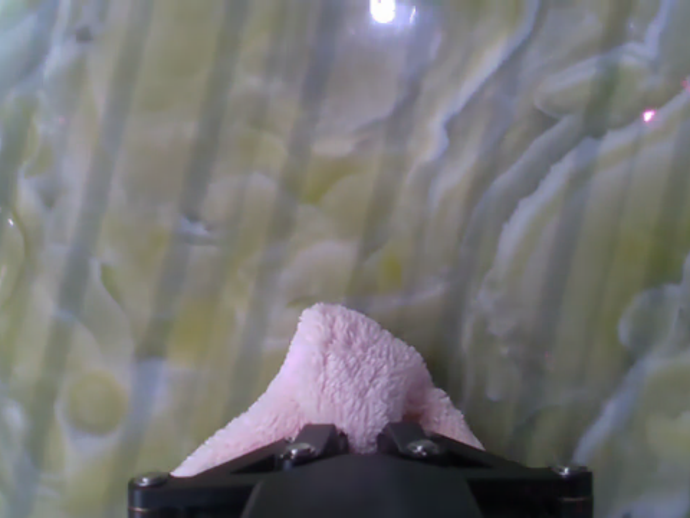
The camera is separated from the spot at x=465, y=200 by 10.8 in.
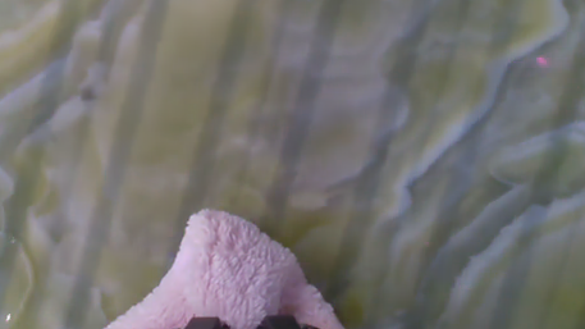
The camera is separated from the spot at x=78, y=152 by 10.6 in.
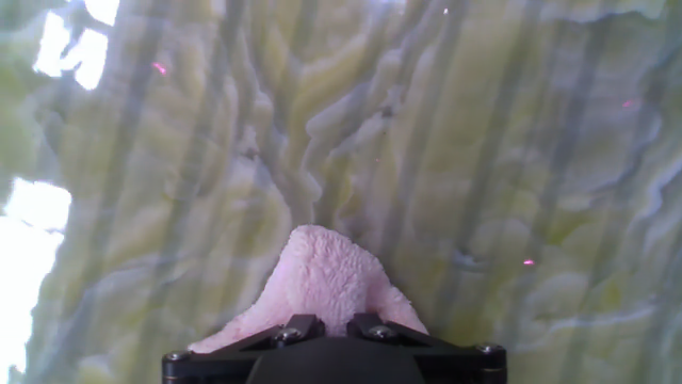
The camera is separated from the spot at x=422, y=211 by 10.7 in.
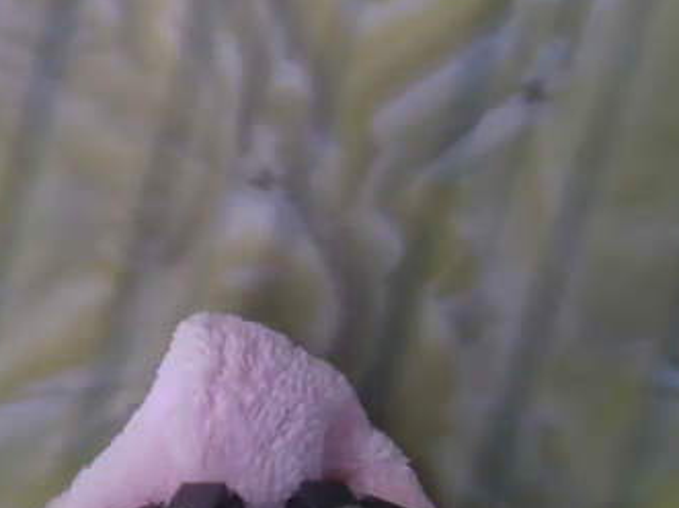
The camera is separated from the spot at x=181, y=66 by 10.4 in.
